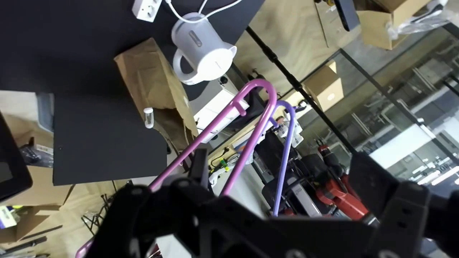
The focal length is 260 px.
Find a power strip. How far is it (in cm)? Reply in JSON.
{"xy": [141, 12], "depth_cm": 71.1}
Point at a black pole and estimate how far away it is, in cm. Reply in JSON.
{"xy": [270, 54], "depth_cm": 118.8}
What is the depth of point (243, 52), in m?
2.33
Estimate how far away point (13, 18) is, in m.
0.60
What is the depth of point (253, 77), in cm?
266.3
